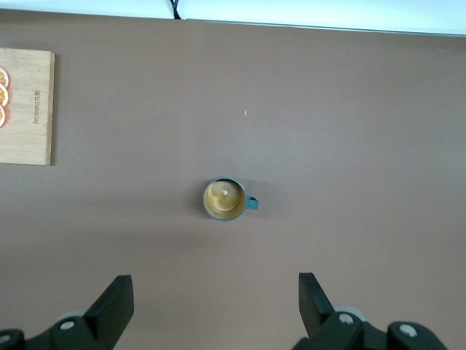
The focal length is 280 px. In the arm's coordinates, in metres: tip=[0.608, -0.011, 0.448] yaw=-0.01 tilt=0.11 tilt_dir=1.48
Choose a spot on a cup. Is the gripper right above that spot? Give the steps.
Cup: at (226, 198)
Spot straight below the gripper: (226, 202)
Gap right in the image ~ 0.000 m
Gap up in the image ~ 0.009 m
Image right, in the arm's axes = (cos(yaw), sin(yaw)) = (cos(-0.01), sin(-0.01)) = (1.000, -0.010)
Image up, in the arm's axes = (-sin(yaw), cos(yaw)) = (0.010, 1.000)
Move = gap right * image right + gap up * image up = 0.000 * (1.000, -0.010) + 0.009 * (0.010, 1.000) = (0.000, 0.009) m
Goal = tip + move = (0.608, -0.011) + (0.000, 0.009) = (0.608, -0.002) m
Distance to move = sqrt(0.000**2 + 0.009**2) = 0.009 m
Lined up (within 0.02 m)? 0.009 < 0.02, so yes
